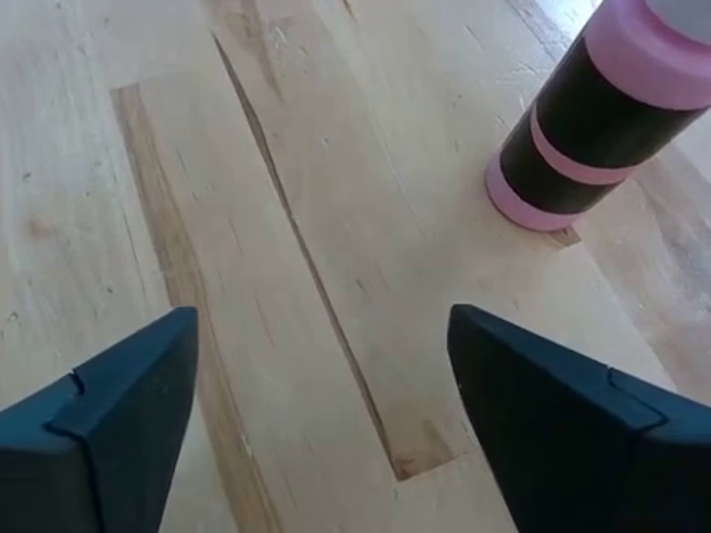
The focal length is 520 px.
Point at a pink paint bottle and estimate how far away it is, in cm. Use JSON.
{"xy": [673, 42], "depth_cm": 10.2}
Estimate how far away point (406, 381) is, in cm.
14.8
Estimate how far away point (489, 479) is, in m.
0.138
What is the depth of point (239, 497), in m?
0.135
